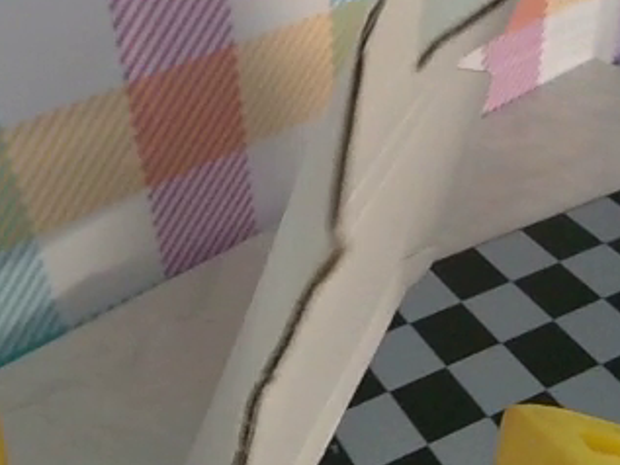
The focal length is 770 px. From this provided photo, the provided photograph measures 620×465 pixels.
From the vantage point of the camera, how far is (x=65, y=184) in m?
0.513

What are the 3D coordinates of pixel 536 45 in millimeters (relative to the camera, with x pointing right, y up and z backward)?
(224, 186, -768)

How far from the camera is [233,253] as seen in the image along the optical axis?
0.618m

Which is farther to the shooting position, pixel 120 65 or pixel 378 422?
pixel 120 65

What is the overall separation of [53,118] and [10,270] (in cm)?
11.4

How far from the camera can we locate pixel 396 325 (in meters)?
0.499

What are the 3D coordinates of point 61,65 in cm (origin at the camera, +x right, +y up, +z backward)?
(-15.7, 10.6, -46.9)

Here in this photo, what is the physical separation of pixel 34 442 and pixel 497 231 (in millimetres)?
379

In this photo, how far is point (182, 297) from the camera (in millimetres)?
581

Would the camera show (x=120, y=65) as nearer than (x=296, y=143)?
Yes

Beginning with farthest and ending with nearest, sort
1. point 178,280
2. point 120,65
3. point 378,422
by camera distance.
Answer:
point 178,280
point 120,65
point 378,422

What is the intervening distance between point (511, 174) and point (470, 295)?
0.206 meters

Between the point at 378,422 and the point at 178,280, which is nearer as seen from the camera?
the point at 378,422

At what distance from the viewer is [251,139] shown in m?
0.596

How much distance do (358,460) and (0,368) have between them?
266 millimetres

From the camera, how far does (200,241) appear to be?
0.615 metres

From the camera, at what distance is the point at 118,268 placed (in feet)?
1.890

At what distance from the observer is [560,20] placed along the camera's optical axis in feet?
2.533

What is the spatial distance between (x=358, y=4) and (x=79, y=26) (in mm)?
233

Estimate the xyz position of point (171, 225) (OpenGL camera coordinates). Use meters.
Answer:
(-0.107, 0.006, -0.588)

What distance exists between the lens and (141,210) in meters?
0.563

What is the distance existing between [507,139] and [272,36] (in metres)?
0.278

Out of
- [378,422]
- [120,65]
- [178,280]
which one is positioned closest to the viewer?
[378,422]
